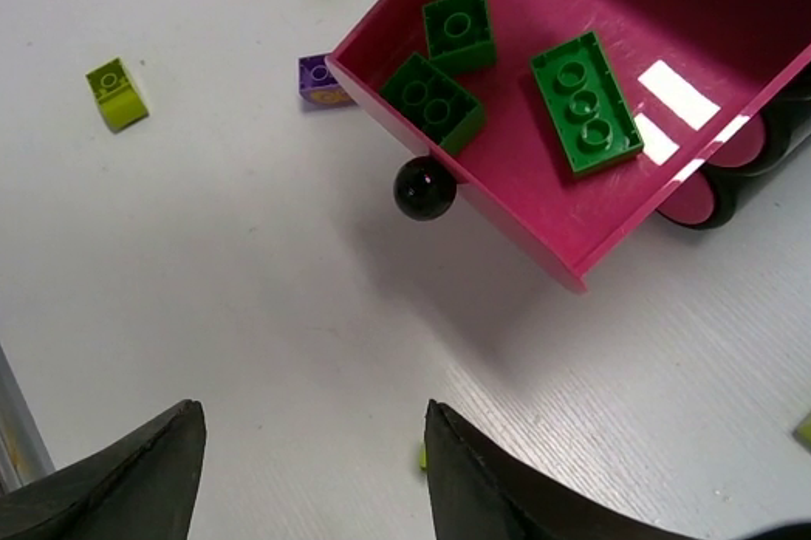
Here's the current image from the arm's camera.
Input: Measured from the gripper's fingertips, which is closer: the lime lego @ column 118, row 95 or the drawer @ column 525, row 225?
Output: drawer
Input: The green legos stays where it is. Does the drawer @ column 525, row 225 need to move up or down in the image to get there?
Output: up
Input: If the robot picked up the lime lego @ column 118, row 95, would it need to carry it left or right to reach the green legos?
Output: right
